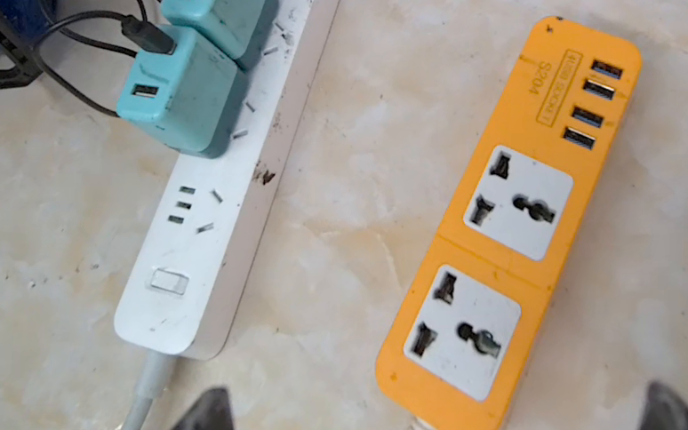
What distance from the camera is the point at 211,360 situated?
11.37 inches

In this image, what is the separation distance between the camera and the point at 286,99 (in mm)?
288

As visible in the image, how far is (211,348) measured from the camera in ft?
0.921

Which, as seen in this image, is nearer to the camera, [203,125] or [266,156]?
[203,125]

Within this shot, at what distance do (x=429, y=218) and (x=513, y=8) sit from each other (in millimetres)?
109

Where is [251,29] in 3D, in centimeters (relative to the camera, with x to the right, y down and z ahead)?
(-4.1, -7.9, 27.0)

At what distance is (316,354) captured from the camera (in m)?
0.274

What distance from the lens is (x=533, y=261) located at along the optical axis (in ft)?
0.730

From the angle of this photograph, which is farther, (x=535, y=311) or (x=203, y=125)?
(x=203, y=125)

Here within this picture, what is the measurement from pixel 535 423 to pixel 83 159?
256 mm

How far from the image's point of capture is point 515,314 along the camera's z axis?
22.0cm

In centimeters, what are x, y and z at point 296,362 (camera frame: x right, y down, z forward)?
(-1.8, 5.6, 27.6)

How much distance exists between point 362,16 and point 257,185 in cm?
10.1

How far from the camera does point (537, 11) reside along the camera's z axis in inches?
10.96

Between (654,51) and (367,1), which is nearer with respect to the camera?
(654,51)

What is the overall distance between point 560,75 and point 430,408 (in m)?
0.130

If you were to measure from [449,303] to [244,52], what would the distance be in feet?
0.456

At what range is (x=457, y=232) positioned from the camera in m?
0.235

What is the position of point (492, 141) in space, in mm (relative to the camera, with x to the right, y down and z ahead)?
(61, -29, 239)

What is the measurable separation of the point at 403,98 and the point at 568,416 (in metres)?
0.148

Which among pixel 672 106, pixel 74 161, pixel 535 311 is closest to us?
pixel 535 311

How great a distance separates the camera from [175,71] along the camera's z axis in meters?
0.244

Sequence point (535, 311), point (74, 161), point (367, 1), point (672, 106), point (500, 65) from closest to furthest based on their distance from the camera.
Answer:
point (535, 311)
point (672, 106)
point (500, 65)
point (367, 1)
point (74, 161)
